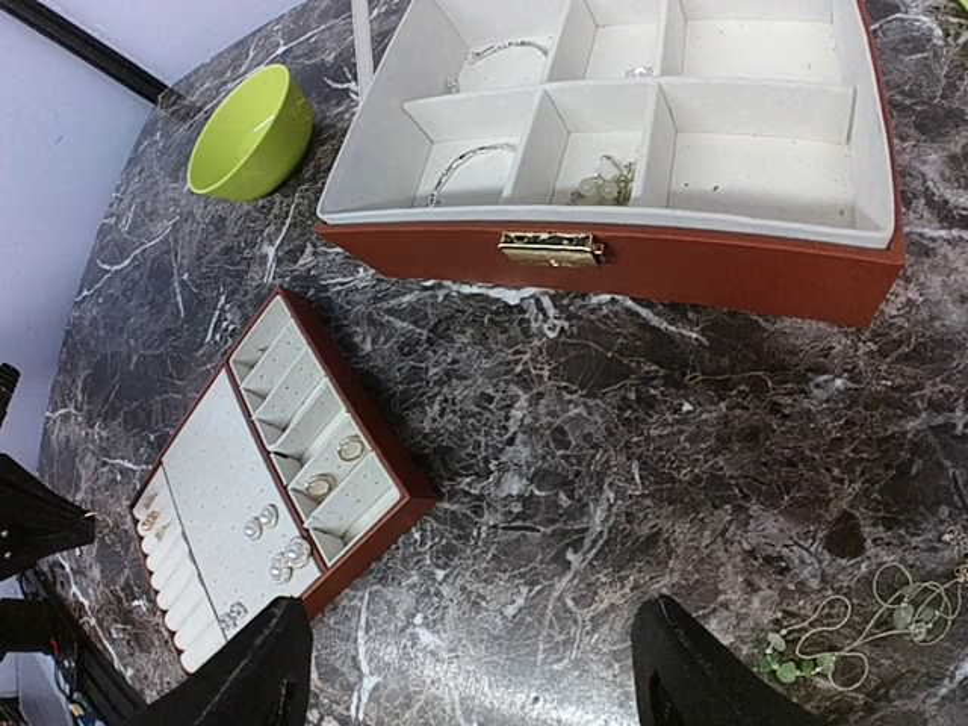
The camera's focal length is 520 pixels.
Which side of the cream-lined tray at (283, 422) would you tap to send it away from the middle of the picture, right or left? right
As a diptych made by cutting this image in two, which panel shows the cream-lined tray at (283, 422), right or left? left
